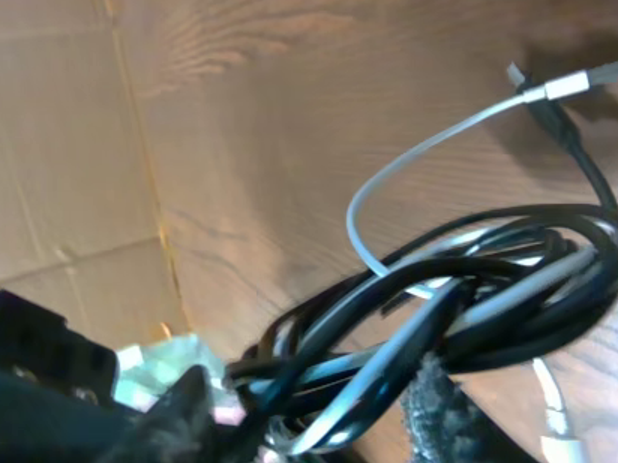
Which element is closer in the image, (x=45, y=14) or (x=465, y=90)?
(x=465, y=90)

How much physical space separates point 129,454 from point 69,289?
35.42 inches

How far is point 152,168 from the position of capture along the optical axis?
0.878 m

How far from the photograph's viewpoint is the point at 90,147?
0.838 meters

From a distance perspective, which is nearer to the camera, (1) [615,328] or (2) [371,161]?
(1) [615,328]

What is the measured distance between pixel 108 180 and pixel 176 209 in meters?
0.153

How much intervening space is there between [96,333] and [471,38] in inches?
34.15

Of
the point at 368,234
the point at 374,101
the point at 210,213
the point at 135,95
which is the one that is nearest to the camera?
the point at 374,101

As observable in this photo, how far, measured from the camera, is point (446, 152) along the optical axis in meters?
0.258

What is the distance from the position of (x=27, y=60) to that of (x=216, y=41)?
0.476 m

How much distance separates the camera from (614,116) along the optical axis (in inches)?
7.12

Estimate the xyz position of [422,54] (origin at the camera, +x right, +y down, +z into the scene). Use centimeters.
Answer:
(5.9, -9.2, 25.3)

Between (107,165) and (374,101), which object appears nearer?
(374,101)

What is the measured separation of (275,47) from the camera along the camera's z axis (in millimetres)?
381

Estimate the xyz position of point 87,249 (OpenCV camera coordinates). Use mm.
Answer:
(-397, 32, 864)

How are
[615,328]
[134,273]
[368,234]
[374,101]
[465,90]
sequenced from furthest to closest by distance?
1. [134,273]
2. [368,234]
3. [374,101]
4. [465,90]
5. [615,328]

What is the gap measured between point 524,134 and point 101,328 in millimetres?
870

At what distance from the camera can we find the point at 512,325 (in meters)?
0.101

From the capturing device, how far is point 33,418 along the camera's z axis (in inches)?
3.90

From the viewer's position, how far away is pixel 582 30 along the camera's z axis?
0.597ft

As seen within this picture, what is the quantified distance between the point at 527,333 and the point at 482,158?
154mm

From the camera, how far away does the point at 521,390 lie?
25.9 centimetres

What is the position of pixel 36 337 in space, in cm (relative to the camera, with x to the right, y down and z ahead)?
(-8.7, 3.4, 15.3)
